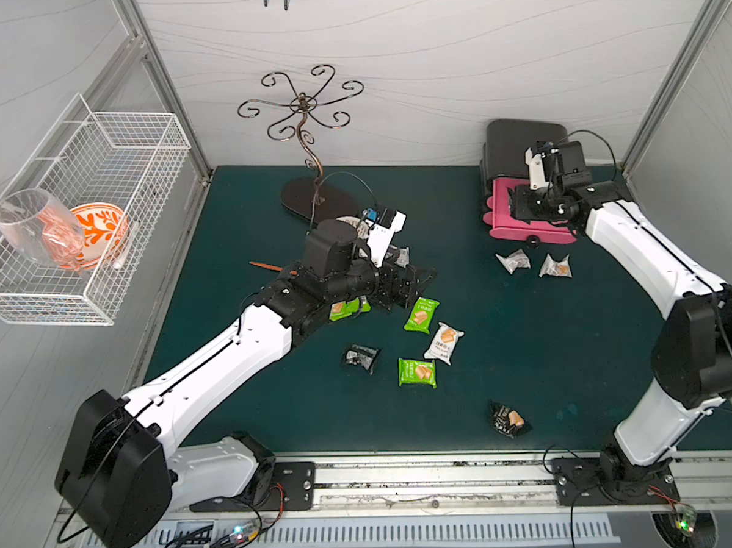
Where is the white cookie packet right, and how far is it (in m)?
(561, 267), 1.007 m
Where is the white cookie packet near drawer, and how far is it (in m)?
(519, 258), 1.020 m
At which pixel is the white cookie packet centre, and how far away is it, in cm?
(442, 346), 89.9 cm
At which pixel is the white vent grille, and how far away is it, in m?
(180, 534), 0.732 m
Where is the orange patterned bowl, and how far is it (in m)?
(104, 227), 0.688 m
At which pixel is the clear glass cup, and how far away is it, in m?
(27, 218), 0.493 m
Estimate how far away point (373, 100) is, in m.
1.12
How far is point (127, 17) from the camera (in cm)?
91.2
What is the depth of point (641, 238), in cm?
56.7
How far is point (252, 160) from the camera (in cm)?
125.3
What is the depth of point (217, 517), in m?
0.72
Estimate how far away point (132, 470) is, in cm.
39.1
